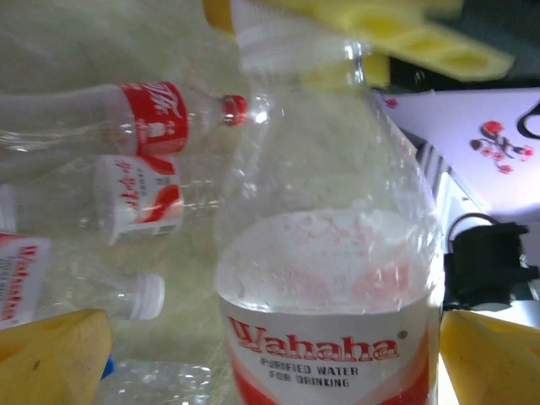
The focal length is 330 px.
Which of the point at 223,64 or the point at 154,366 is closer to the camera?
the point at 154,366

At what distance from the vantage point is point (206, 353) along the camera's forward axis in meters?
0.276

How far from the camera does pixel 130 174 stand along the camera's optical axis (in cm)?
22.8

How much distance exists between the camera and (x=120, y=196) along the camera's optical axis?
21.9 centimetres

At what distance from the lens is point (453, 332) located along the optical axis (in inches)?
3.35

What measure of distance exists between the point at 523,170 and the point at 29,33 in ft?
2.472

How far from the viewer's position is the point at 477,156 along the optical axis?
62.7 centimetres

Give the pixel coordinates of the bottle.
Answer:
(329, 254)

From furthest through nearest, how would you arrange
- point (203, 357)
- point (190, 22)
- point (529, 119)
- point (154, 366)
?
1. point (529, 119)
2. point (190, 22)
3. point (203, 357)
4. point (154, 366)

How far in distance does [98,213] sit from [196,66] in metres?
0.208

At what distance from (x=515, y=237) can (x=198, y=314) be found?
13.07 inches

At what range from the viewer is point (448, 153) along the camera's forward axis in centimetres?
64.9

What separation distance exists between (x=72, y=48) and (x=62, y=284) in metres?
0.215

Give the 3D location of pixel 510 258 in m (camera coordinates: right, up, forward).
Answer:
(0.248, -0.058, 0.339)

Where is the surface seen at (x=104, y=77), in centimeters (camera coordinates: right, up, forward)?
(-15.7, 11.8, 31.2)

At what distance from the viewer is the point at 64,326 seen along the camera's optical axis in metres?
0.076

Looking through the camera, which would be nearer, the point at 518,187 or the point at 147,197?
the point at 147,197

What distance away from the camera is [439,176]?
62.7 centimetres
